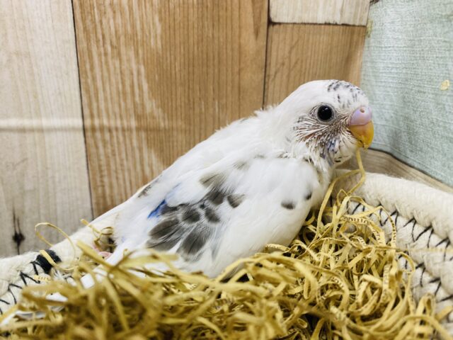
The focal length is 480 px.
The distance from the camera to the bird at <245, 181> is 0.16 m.
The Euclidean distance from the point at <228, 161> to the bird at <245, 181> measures 0.01 m.
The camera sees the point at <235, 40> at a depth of 0.20 m.
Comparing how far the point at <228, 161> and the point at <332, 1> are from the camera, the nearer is the point at <228, 161>.
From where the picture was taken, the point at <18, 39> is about 0.19 m away.
